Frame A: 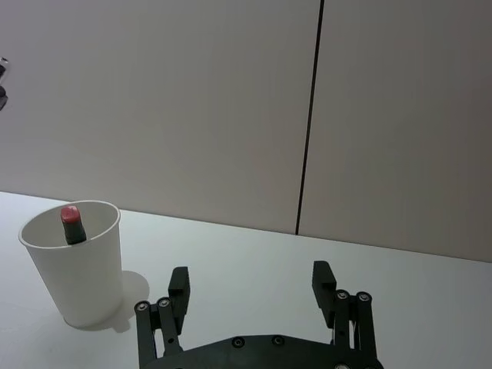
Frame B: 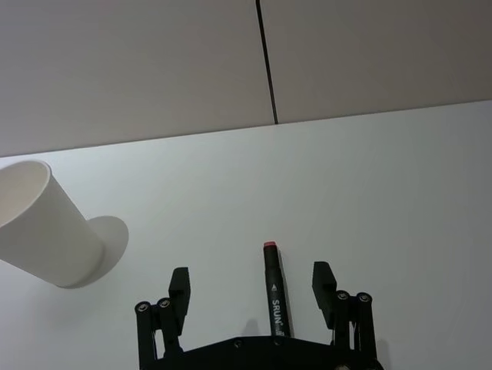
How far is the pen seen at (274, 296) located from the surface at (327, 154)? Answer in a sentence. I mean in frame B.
The 3D distance between the pen seen at (274, 296) and the surface at (327, 154) comes to 20 centimeters.
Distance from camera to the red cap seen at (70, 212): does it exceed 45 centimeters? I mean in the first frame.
no
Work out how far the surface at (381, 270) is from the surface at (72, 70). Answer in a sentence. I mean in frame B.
The surface at (381, 270) and the surface at (72, 70) are 43 centimeters apart.
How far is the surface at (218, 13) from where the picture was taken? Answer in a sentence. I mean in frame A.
From where the picture was taken, the surface at (218, 13) is about 38 centimeters away.
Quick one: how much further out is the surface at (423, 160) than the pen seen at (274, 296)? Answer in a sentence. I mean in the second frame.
Subtracting the depth of the pen seen at (274, 296) from that of the surface at (423, 160) gives 9 centimeters.
